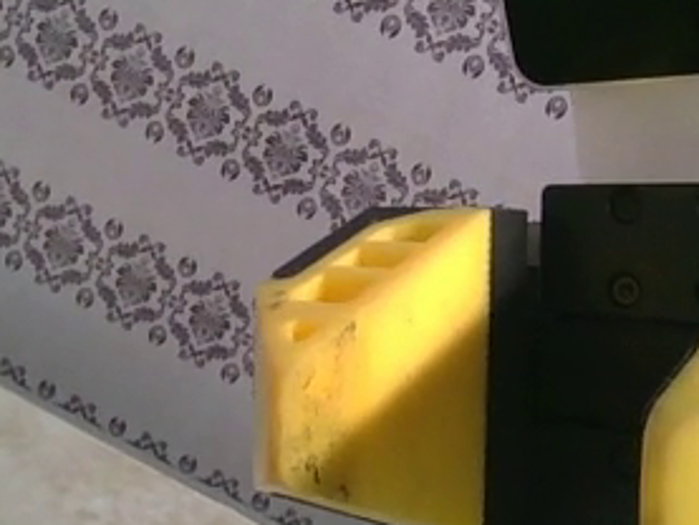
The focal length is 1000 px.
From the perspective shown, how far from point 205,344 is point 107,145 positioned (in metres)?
0.156

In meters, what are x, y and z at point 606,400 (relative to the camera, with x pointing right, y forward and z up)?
(0.047, 0.179, -0.025)

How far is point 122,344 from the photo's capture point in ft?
2.378

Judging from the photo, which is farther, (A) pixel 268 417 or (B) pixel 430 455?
(B) pixel 430 455

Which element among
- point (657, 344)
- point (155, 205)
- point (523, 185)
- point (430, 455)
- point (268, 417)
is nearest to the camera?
point (268, 417)

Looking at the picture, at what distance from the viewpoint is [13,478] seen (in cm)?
56.2

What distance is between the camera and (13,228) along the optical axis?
2.378 ft

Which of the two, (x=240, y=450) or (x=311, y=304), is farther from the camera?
(x=240, y=450)

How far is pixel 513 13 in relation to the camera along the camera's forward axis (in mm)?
180

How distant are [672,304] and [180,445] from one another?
0.601 meters

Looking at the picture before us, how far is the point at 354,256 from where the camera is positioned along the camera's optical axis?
0.161 meters

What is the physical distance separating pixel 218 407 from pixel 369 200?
0.616 feet

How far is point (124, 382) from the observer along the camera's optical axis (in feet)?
2.394

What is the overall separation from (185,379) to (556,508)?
1.844 feet

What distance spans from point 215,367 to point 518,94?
28.5 cm

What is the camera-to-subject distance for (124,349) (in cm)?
72.5

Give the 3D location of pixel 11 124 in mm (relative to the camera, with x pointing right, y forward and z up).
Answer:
(-240, 711, 97)

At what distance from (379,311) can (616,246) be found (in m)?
0.057

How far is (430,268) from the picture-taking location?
0.151m

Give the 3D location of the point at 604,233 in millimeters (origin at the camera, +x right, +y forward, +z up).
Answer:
(46, 177, 5)

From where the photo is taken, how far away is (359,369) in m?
0.137

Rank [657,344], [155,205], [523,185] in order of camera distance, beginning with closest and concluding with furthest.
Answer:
1. [657,344]
2. [523,185]
3. [155,205]

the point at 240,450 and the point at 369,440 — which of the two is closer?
the point at 369,440
